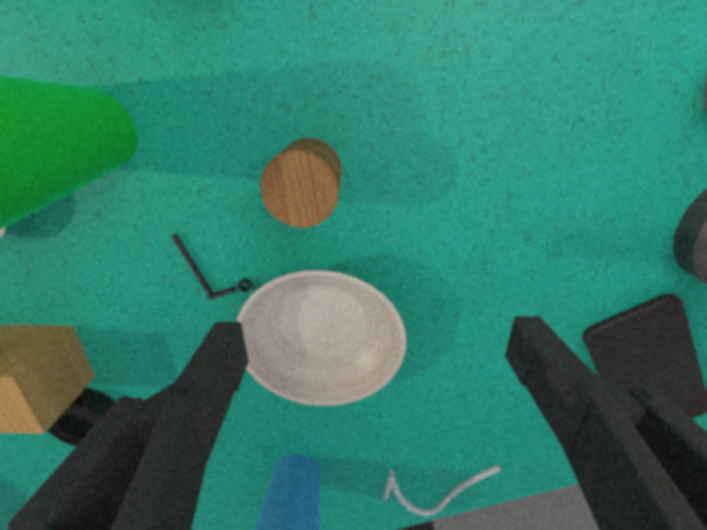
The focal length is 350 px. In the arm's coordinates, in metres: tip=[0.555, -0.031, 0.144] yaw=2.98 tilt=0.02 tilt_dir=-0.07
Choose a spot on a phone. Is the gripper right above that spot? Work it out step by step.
Phone: pixel (651, 352)
Where the gripper would land: (368, 230)
Error right in the image ~ 0.231 m
Error up in the image ~ -0.105 m
Image right, in the arm's axes = (cos(yaw), sin(yaw)) = (cos(2.98), sin(2.98)) = (-0.987, 0.161)
Image up, in the arm's axes = (-sin(yaw), cos(yaw)) = (-0.161, -0.987)
Move = error right * image right + error up * image up = 0.231 * (-0.987, 0.161) + (-0.105) * (-0.161, -0.987) = (-0.211, 0.141) m
New position = tip + move = (0.555, -0.031) + (-0.211, 0.141) = (0.344, 0.110) m
Length of the move = sqrt((-0.211)**2 + 0.141**2) = 0.254 m
Lined up (within 0.02 m)? 0.254 >= 0.02, so no
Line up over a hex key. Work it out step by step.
Hex key: pixel (198, 271)
Where the gripper would land: (368, 230)
Error right in the image ~ -0.127 m
Error up in the image ~ -0.031 m
Image right, in the arm's axes = (cos(yaw), sin(yaw)) = (cos(2.98), sin(2.98)) = (-0.987, 0.161)
Image up, in the arm's axes = (-sin(yaw), cos(yaw)) = (-0.161, -0.987)
Move = error right * image right + error up * image up = -0.127 * (-0.987, 0.161) + (-0.031) * (-0.161, -0.987) = (0.130, 0.010) m
New position = tip + move = (0.555, -0.031) + (0.130, 0.010) = (0.685, -0.021) m
Length of the move = sqrt(0.130**2 + 0.010**2) = 0.130 m
Lined up before moving (within 0.02 m)? 0.130 >= 0.02, so no
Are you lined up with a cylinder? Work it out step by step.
Cylinder: pixel (303, 182)
Where the gripper would land: (368, 230)
Error right in the image ~ -0.036 m
Error up in the image ~ 0.046 m
Image right, in the arm's axes = (cos(yaw), sin(yaw)) = (cos(2.98), sin(2.98)) = (-0.987, 0.161)
Image up, in the arm's axes = (-sin(yaw), cos(yaw)) = (-0.161, -0.987)
Move = error right * image right + error up * image up = -0.036 * (-0.987, 0.161) + 0.046 * (-0.161, -0.987) = (0.028, -0.051) m
New position = tip + move = (0.555, -0.031) + (0.028, -0.051) = (0.583, -0.082) m
Length of the move = sqrt(0.028**2 + (-0.051)**2) = 0.058 m
Lined up (within 0.02 m)? 0.058 >= 0.02, so no
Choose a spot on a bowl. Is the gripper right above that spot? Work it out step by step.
Bowl: pixel (322, 337)
Where the gripper would land: (368, 230)
Error right in the image ~ -0.038 m
Error up in the image ~ -0.092 m
Image right, in the arm's axes = (cos(yaw), sin(yaw)) = (cos(2.98), sin(2.98)) = (-0.987, 0.161)
Image up, in the arm's axes = (-sin(yaw), cos(yaw)) = (-0.161, -0.987)
Move = error right * image right + error up * image up = -0.038 * (-0.987, 0.161) + (-0.092) * (-0.161, -0.987) = (0.052, 0.085) m
New position = tip + move = (0.555, -0.031) + (0.052, 0.085) = (0.607, 0.054) m
Length of the move = sqrt(0.052**2 + 0.085**2) = 0.100 m
Lined up (within 0.02 m)? 0.100 >= 0.02, so no
